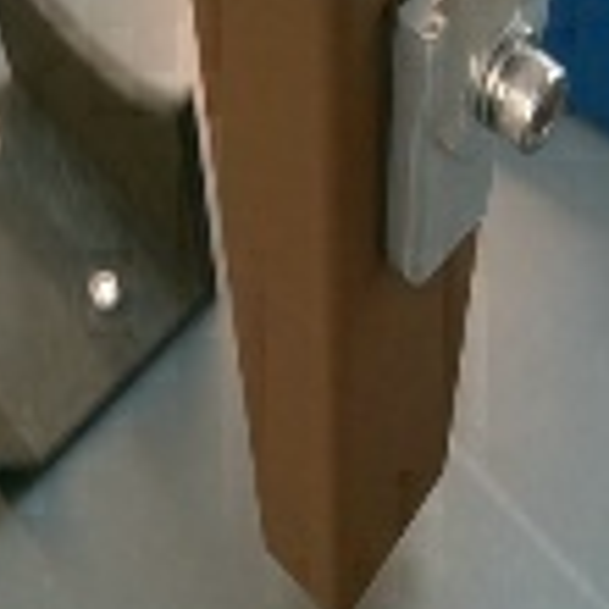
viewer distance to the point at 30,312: 30.5 cm.
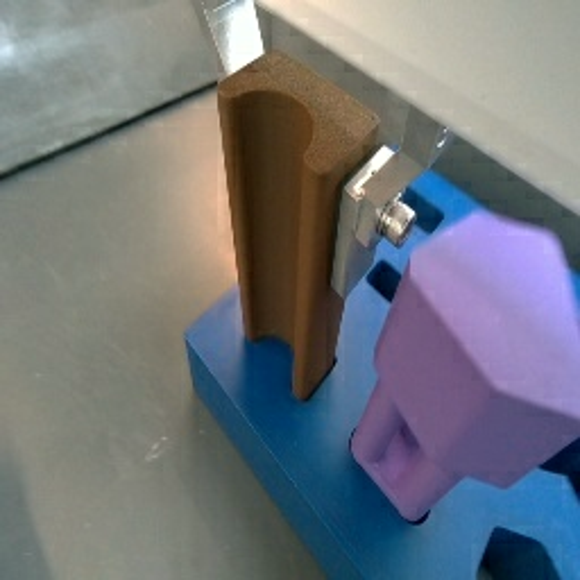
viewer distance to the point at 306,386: 18.2 cm.
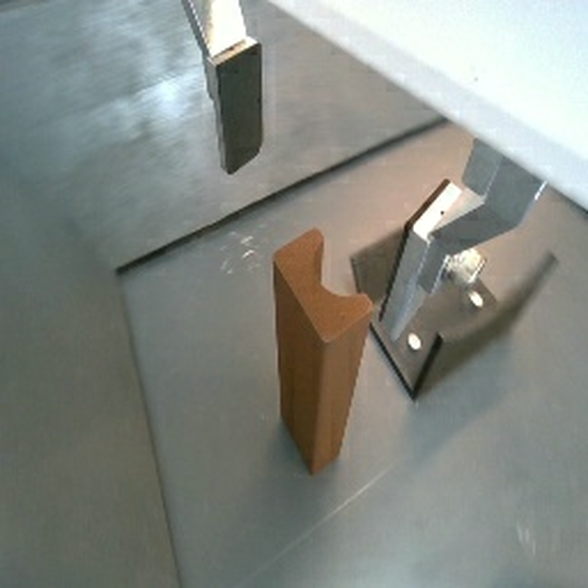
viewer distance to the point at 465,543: 25.7 cm.
